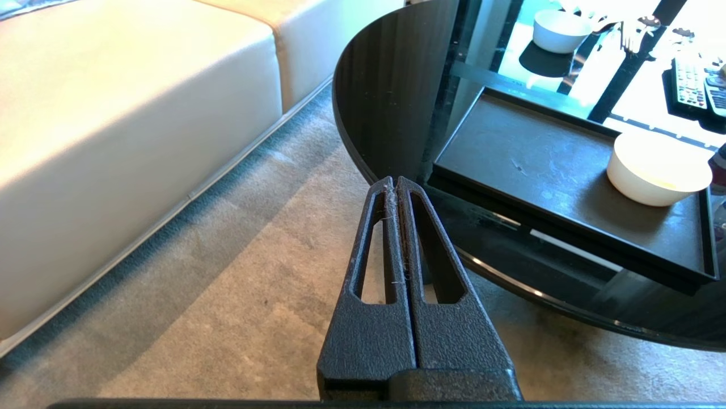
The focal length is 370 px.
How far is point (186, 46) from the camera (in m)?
0.78
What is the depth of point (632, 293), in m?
0.43
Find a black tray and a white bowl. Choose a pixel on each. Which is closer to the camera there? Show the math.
Black tray: at (520, 162), depth ~ 55.1 cm
White bowl: at (563, 29), depth ~ 83.8 cm
Depths: 55.1 < 83.8
Closer: black tray
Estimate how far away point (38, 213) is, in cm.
58.3
